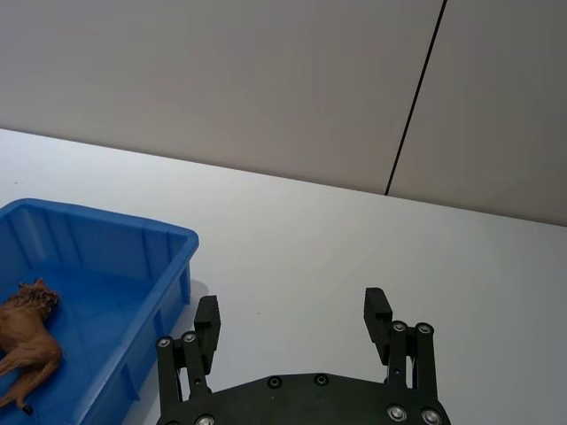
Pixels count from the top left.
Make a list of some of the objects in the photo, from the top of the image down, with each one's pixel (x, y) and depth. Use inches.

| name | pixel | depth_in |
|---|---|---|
| blue plastic bin | [122, 283] | 13.3 |
| brown lion figurine | [27, 345] | 10.0 |

